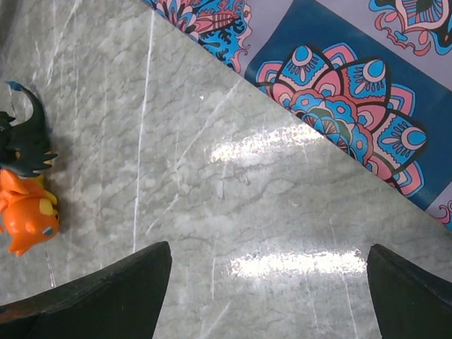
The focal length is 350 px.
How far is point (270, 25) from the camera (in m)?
0.183
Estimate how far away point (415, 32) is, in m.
0.155
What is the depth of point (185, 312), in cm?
25.1
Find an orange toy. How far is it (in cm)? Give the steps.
Pixel: (26, 205)
Opposite edges: (24, 179), (24, 253)
Apparent size = 253 - 179 = 74 px
Real size ≈ 6.0 cm
Distance from the camera = focal length × real size / apparent size = 350 × 6.0 / 74 = 28.4 cm
